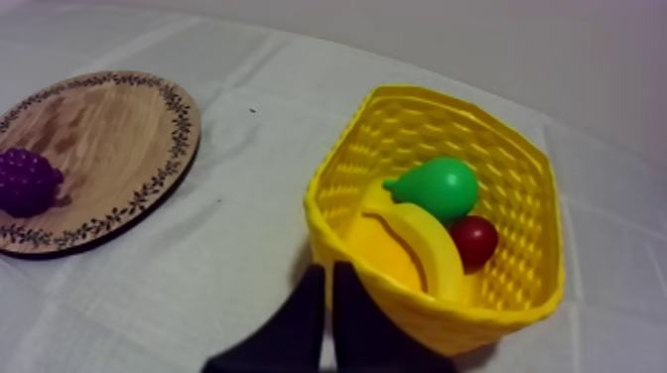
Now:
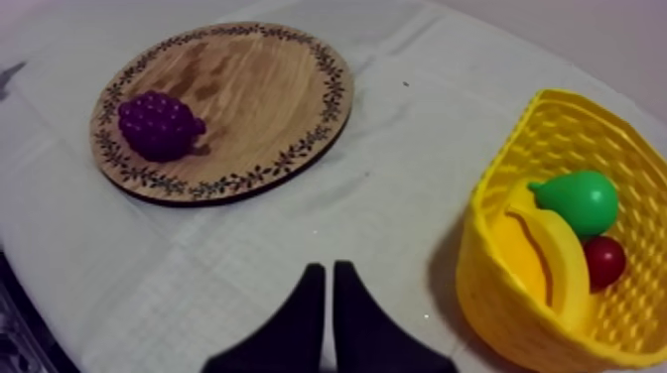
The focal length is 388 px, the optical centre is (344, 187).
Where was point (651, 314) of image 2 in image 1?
[533, 275]
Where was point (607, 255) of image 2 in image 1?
[476, 233]
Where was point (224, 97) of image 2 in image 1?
[82, 147]
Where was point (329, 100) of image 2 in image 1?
[177, 136]
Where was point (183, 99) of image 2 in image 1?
[43, 154]
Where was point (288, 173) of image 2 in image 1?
[143, 210]
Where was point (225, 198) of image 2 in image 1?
[88, 243]
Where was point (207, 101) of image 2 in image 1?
[67, 153]
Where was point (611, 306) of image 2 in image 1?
[493, 279]
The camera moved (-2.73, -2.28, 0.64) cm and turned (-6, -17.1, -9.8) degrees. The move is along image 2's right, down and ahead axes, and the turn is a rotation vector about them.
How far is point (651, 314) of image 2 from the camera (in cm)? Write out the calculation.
Same point in image 1: (533, 275)
Lens distortion: too large to triangulate
Depth ~ 20.6 cm
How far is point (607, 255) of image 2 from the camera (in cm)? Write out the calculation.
Same point in image 1: (476, 233)
Lens distortion: too large to triangulate
Depth ~ 27.0 cm
